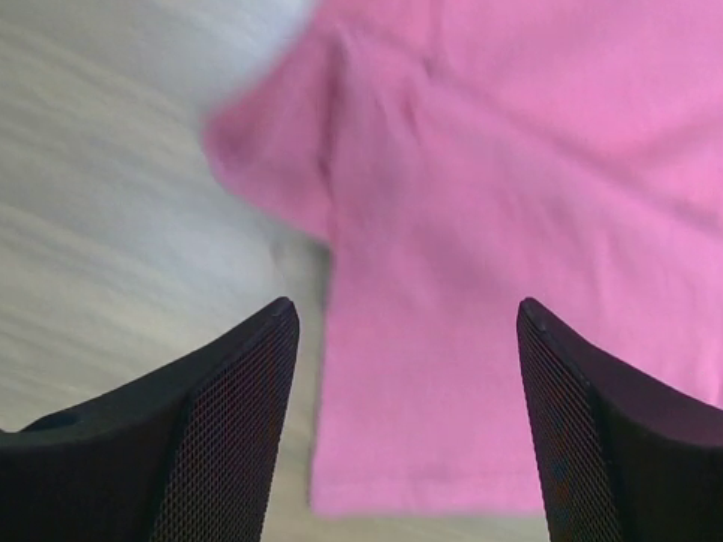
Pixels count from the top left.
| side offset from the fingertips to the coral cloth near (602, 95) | 3 inches to the right |
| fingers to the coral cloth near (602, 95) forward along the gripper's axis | 5 inches |
